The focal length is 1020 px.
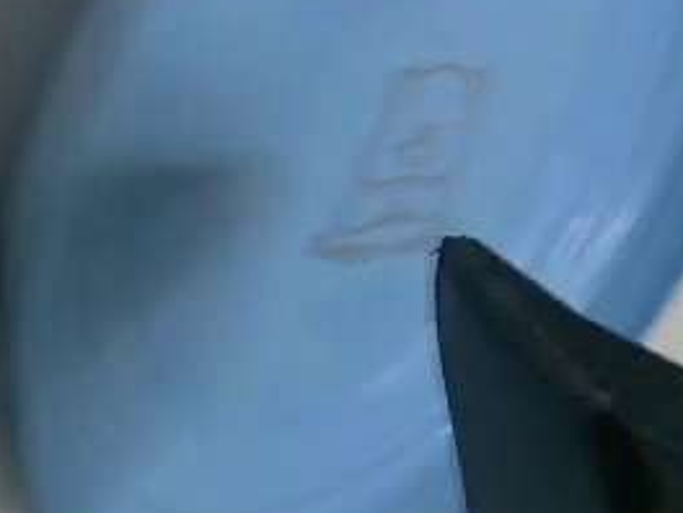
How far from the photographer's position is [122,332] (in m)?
0.173

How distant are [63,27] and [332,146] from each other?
0.064m

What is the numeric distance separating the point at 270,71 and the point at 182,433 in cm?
7.4

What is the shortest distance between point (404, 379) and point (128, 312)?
0.305 ft

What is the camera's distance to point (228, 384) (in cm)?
20.3

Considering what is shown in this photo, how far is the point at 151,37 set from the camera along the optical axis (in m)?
0.147

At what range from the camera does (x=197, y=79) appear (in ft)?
0.516

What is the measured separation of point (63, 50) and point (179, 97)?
0.022 meters

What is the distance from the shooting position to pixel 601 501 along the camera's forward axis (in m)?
0.083

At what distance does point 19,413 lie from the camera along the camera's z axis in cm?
15.0

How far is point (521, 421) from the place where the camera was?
0.106m

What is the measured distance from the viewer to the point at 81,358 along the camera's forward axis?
0.166m

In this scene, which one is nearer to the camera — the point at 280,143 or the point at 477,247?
the point at 477,247

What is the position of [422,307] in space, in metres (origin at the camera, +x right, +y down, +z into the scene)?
(0.018, 0.011, 0.237)

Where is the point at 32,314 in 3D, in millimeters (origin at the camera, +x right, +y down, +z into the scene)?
(-44, 8, 143)

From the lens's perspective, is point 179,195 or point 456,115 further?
point 456,115

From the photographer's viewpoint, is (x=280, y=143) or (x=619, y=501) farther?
(x=280, y=143)
